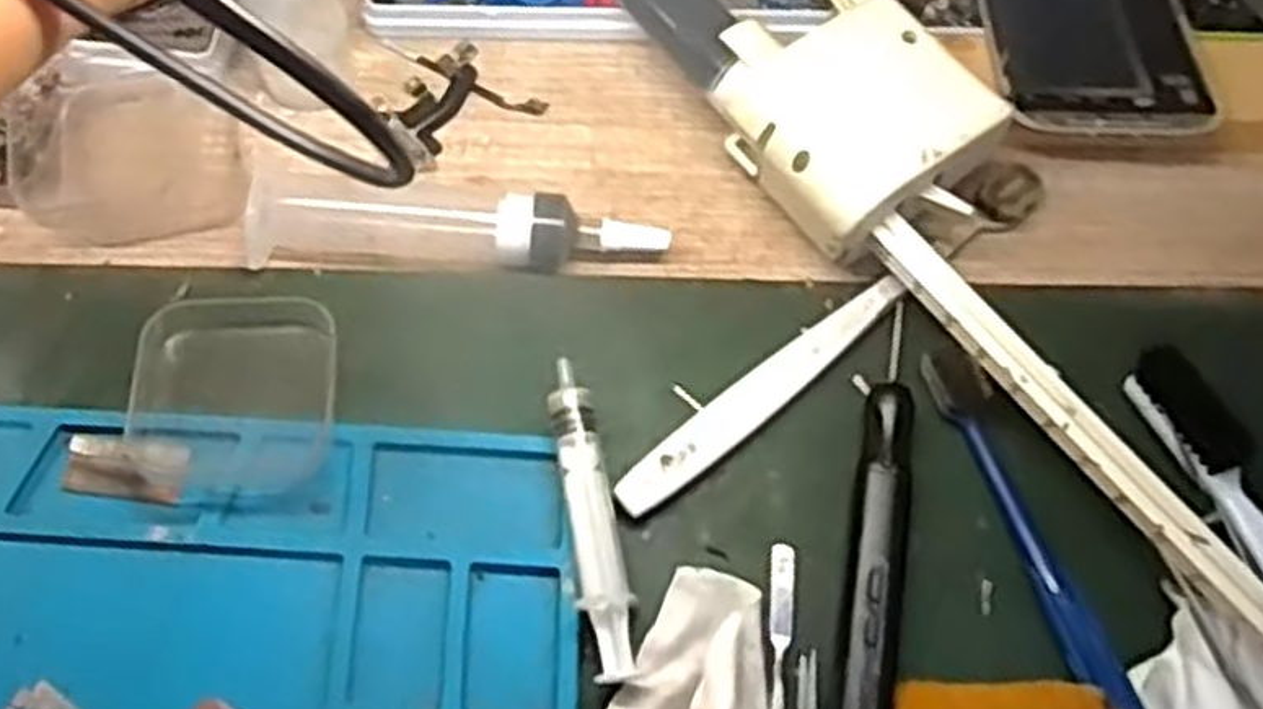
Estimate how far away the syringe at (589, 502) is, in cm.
34.1
